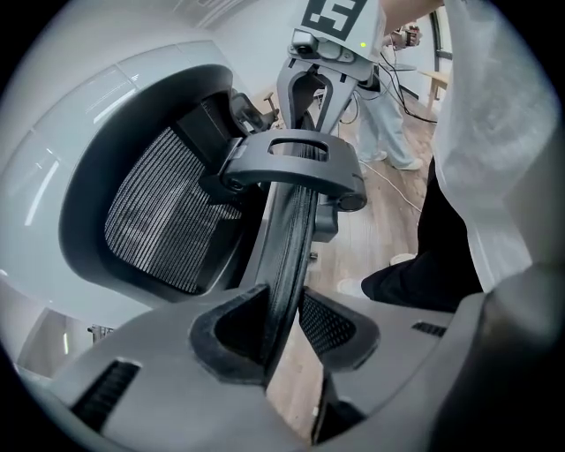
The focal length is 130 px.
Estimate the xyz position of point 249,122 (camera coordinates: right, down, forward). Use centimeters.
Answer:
(-43.6, -131.5, 144.6)

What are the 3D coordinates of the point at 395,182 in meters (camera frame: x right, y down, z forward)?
(0.935, -0.350, 0.896)

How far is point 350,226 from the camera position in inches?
35.47

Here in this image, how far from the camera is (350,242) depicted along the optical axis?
2.803 ft

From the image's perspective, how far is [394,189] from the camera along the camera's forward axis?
2.885ft

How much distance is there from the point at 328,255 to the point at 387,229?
0.452 metres

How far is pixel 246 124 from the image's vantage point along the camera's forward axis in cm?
147.2

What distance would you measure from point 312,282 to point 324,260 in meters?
0.168

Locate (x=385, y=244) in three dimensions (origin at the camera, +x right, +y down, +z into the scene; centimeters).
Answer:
(67.9, 13.4, 75.6)

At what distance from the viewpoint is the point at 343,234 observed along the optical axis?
35.33 inches

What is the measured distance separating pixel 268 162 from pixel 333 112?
0.119 meters

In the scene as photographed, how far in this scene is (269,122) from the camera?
1549 mm

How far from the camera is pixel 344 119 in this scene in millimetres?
1500

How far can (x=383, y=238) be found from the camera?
2.542 ft

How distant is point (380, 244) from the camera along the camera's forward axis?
0.766m
